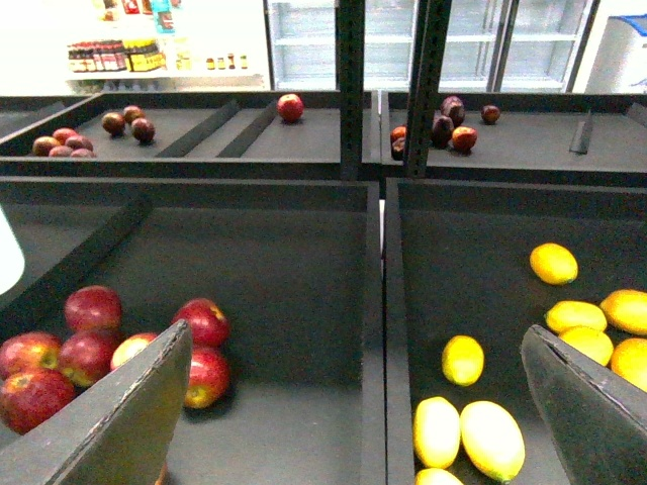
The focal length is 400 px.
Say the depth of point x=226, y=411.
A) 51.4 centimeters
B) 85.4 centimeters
A

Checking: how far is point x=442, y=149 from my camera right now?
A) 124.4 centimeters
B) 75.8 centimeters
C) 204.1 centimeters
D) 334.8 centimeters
A

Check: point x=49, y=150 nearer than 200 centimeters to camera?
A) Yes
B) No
A

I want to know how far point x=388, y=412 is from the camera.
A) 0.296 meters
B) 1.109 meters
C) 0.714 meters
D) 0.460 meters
D

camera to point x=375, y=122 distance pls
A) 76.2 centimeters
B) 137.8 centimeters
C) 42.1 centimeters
B

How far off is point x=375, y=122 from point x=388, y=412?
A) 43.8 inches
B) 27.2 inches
A

